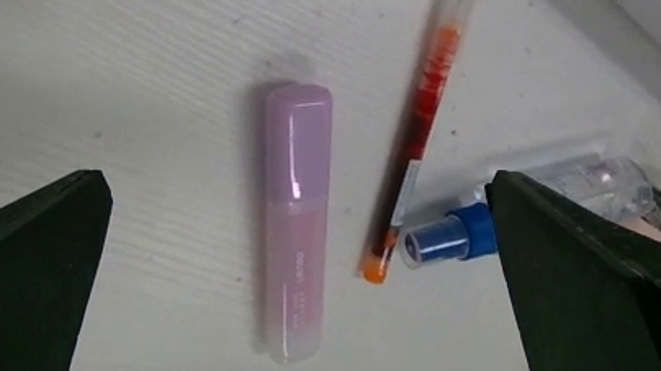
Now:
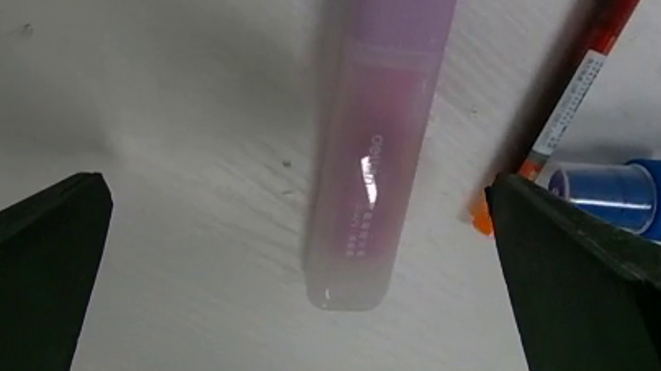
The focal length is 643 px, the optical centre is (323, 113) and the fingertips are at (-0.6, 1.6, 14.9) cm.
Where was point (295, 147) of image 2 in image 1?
[241, 268]
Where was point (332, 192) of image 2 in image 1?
[277, 293]
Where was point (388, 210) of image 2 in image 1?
[314, 291]
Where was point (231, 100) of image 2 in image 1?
[194, 252]
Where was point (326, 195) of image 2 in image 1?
[272, 295]
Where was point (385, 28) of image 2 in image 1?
[293, 192]
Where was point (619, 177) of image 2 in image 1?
[443, 226]
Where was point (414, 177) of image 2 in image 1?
[324, 266]
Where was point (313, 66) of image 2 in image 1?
[242, 210]
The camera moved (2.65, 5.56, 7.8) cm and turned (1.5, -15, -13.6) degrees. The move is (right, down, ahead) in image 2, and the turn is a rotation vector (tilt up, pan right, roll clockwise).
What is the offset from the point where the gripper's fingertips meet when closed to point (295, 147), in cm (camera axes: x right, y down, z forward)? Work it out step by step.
Same point in image 1: (241, 268)
Lens distortion: small
Corrected for the turn = (241, 268) rotated by (-1.5, 15, 13.6) degrees = (372, 281)
Shift in y = 281 - 147 = 134 px
Pixels from centre = 281 - 113 = 168 px
Depth = (focal length * move down - pixels from centre * move ahead) / shift = (643 * 5.56 - 168 * 7.8) / 134 = (3575.08 - 1310.4) / 134 = 2264.68 / 134 = 16.9 cm
Right of the camera = (x - centre x) * depth / focal length = (295 - 323) * 16.9 / 643 = -0.7 cm
Down from the camera = (y - centre y) * depth / focal length = (147 - 113) * 16.9 / 643 = 0.9 cm
Offset = (right, down, depth) - fingertips = (-0.7, 0.9, 16.9) - (-0.6, 1.6, 14.9) = (-0.1, -0.7, 2.0) cm
If I closed now, would that point be between the fingertips? no
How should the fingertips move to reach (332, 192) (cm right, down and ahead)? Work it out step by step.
Same point in image 1: (277, 293)
Lens distortion: small
Corrected for the turn = (277, 293) rotated by (-1.5, 15, 13.6) degrees = (401, 317)
Shift in y = 317 - 192 = 125 px
Pixels from centre = 317 - 113 = 204 px
Depth = (focal length * move down - pixels from centre * move ahead) / shift = (643 * 5.56 - 204 * 7.8) / 125 = (3575.08 - 1591.2) / 125 = 1983.88 / 125 = 15.9 cm
Right of the camera = (x - centre x) * depth / focal length = (332 - 323) * 15.9 / 643 = 0.2 cm
Down from the camera = (y - centre y) * depth / focal length = (192 - 113) * 15.9 / 643 = 2.0 cm
Offset = (right, down, depth) - fingertips = (0.2, 2.0, 15.9) - (-0.6, 1.6, 14.9) = (0.8, 0.4, 1.0) cm
If I closed now, would that point be between the fingertips? yes
